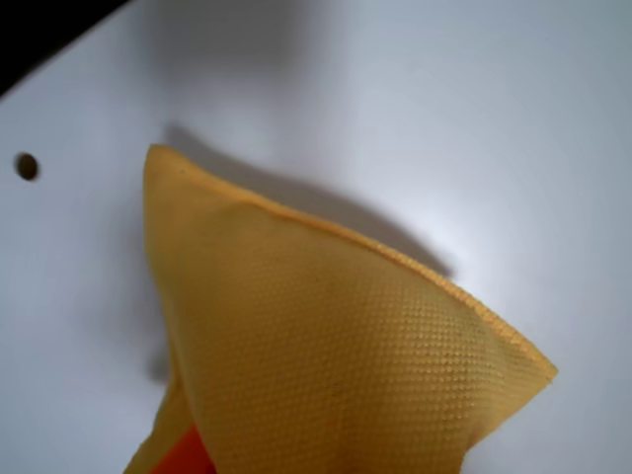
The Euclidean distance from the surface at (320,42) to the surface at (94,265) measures 12 cm.
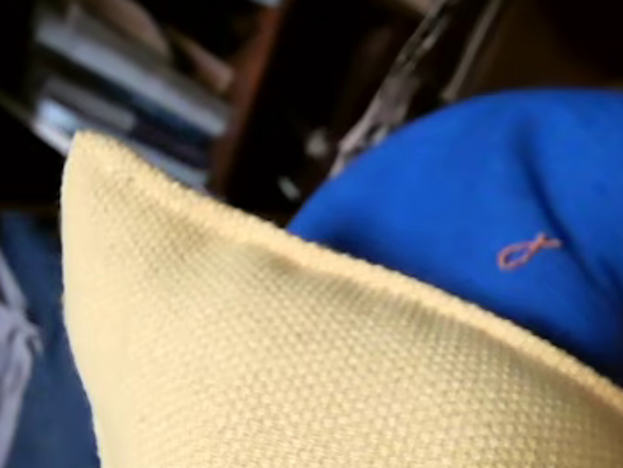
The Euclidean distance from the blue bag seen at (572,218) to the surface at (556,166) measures 1 cm.
